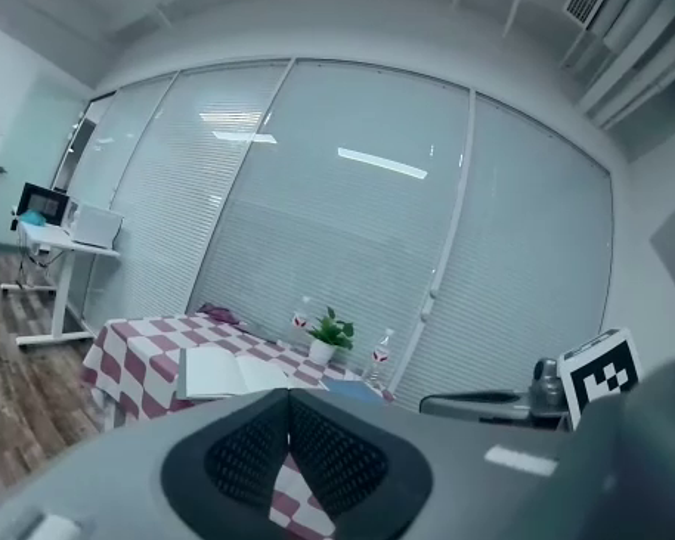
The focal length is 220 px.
**Where in the image can you see an open notebook?**
(234, 374)

**Guess how far the spot at (355, 223) is from the lens. Use a full sentence.**
The spot at (355, 223) appears at a camera distance of 1022 millimetres.

**Which has the larger distance to the camera, the spot at (316, 441) or the spot at (288, 163)? Use a full sentence.**
Given the spot at (316, 441) and the spot at (288, 163), the farther one from the lens is the spot at (288, 163).

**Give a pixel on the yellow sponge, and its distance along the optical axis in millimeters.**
The camera can't see the yellow sponge from here.

